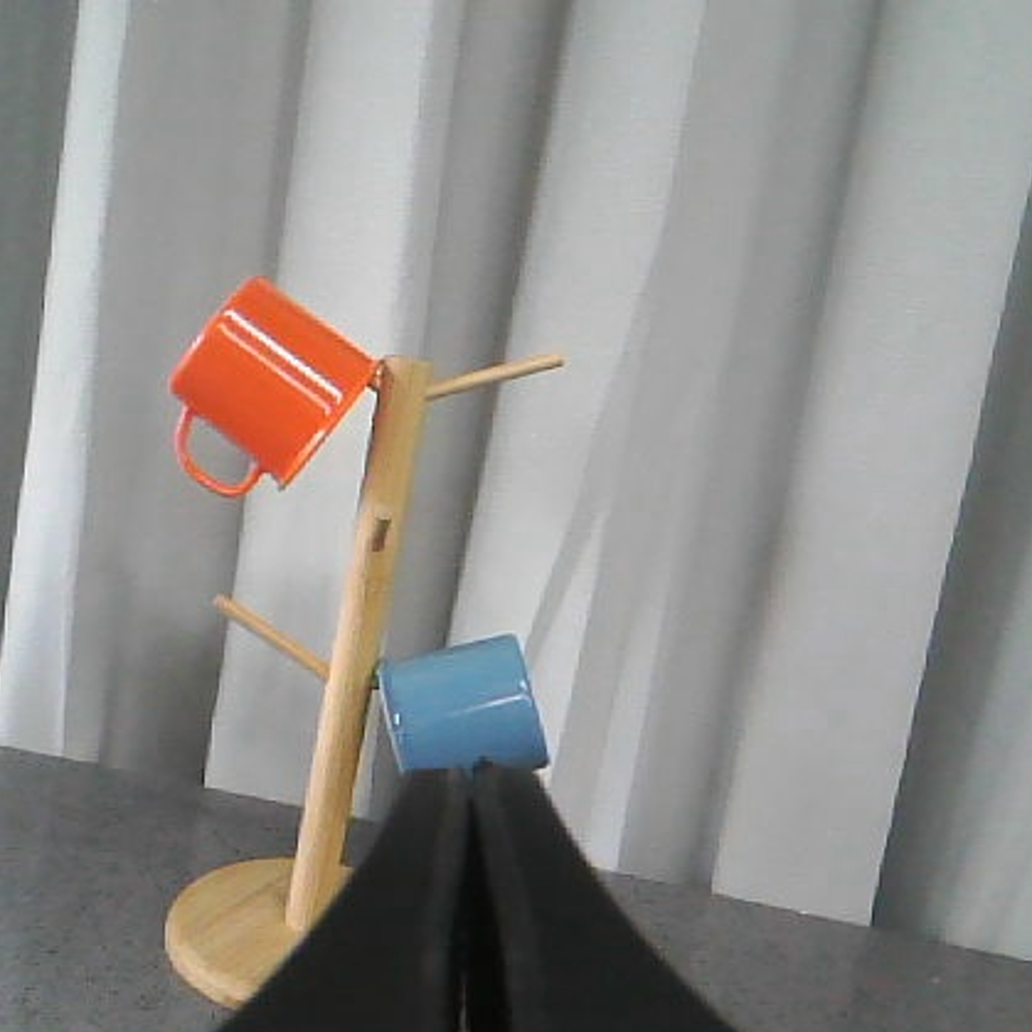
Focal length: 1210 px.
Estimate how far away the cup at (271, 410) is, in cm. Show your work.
True size ≈ 6.8 cm
Endpoints: (190, 350), (319, 445)
Size in the image = sqrt((319 - 190)^2 + (445 - 350)^2) = 160 px
Depth = focal length * true size / size in the image = 1210 * 6.8 / 160 = 51.4 cm
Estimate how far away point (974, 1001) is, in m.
0.665
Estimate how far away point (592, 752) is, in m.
0.728
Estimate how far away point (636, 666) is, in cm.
71.2
